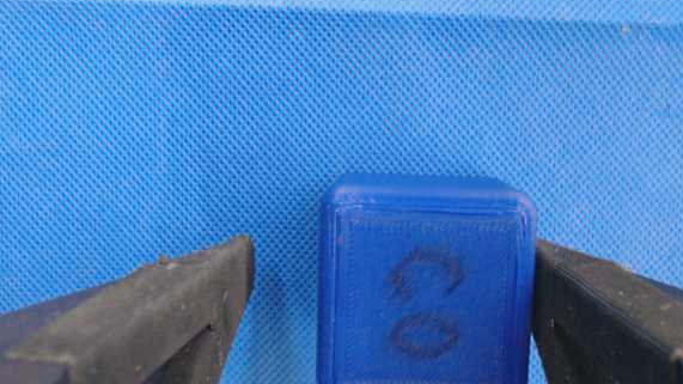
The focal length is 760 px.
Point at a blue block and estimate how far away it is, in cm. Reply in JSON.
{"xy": [425, 291], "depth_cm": 14.3}
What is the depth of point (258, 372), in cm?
18.6
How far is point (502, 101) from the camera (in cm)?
17.7
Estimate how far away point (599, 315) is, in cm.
11.4
